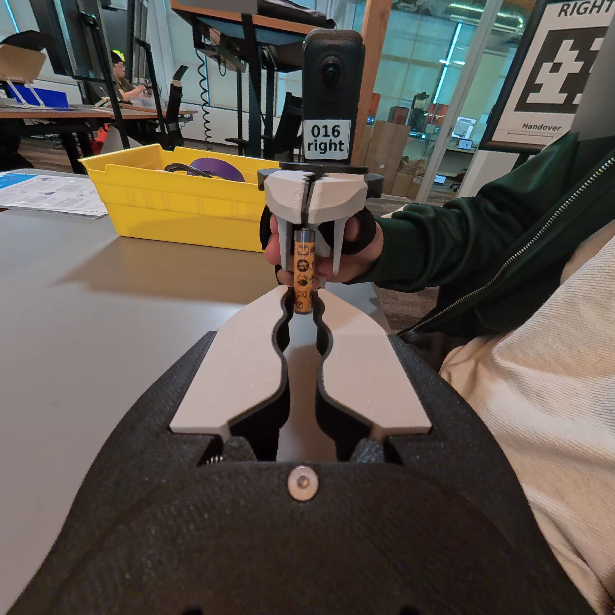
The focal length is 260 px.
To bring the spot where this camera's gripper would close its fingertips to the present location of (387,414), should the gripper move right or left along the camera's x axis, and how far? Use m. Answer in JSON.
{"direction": "right", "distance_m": 0.022}

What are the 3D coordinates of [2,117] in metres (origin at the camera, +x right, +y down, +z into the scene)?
(-1.745, -1.088, 1.477)

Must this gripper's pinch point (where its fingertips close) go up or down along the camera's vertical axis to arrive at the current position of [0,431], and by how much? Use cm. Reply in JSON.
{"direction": "down", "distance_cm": 8.7}

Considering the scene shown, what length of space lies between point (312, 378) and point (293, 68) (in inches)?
102.91

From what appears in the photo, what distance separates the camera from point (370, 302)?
332 mm

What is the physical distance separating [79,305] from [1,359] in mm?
74

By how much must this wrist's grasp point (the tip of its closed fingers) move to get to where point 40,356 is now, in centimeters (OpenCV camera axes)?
(-21.5, 4.9, 6.5)

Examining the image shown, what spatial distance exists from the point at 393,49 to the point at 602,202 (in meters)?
6.388

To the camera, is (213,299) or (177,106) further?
(177,106)

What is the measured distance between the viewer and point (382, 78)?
15.596ft

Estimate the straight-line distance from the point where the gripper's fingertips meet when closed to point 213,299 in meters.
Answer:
0.188

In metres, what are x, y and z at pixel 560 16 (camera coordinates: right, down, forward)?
(0.571, -0.657, 0.583)

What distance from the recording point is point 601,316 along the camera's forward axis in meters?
0.204

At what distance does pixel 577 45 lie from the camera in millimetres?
585

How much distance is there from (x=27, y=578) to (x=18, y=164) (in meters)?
3.122

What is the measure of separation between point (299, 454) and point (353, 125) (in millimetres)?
254

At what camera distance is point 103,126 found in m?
3.768

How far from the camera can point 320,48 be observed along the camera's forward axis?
0.178m

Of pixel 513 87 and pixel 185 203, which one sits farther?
pixel 513 87

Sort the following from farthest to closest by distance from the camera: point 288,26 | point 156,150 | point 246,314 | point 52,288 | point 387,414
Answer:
point 288,26 > point 156,150 > point 52,288 > point 246,314 > point 387,414

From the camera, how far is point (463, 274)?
0.324 meters

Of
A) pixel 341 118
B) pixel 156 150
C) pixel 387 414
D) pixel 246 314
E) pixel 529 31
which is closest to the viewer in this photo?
pixel 387 414

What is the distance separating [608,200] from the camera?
0.760ft

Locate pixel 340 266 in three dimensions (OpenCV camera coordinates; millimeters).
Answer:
(31, -38, 243)

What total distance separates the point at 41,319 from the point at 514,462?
0.430 m

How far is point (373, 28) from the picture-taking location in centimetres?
207.7

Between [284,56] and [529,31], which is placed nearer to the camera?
[529,31]
